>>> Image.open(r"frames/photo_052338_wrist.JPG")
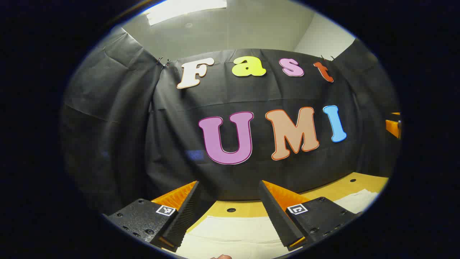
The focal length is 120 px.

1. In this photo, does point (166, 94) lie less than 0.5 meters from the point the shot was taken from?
No
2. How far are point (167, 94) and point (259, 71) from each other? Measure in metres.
Around 0.661 meters
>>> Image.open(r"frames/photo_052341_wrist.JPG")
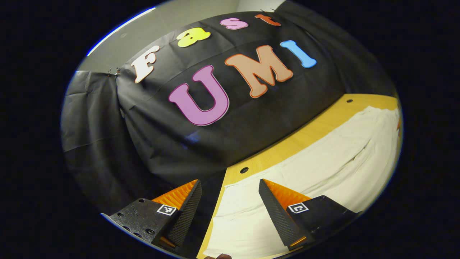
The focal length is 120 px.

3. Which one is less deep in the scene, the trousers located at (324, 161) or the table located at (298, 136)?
The trousers
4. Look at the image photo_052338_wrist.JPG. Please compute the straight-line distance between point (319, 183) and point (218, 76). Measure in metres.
Around 1.080 meters
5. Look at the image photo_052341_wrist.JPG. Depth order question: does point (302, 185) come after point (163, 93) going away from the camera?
No
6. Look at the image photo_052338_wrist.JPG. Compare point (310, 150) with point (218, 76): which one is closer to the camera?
Point (310, 150)
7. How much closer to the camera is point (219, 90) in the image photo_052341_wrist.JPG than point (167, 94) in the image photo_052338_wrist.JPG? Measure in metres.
0.119 meters
